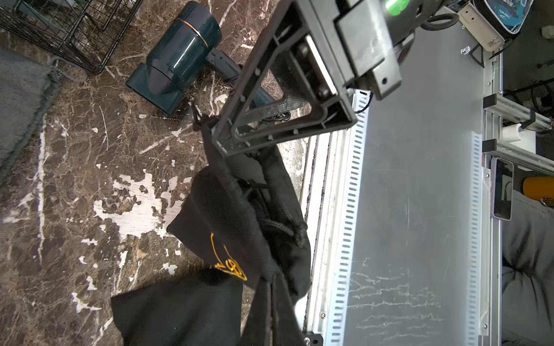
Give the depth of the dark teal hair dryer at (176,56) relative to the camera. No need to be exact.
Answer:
Around 28 centimeters.
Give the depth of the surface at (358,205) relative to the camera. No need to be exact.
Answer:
Around 41 centimeters.
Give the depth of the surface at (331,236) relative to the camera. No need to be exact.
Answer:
Around 39 centimeters.
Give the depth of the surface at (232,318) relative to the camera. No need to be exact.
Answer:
Around 28 centimeters.
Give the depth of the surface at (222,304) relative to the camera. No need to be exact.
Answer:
Around 27 centimeters.
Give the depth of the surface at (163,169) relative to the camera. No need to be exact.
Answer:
Around 32 centimeters.
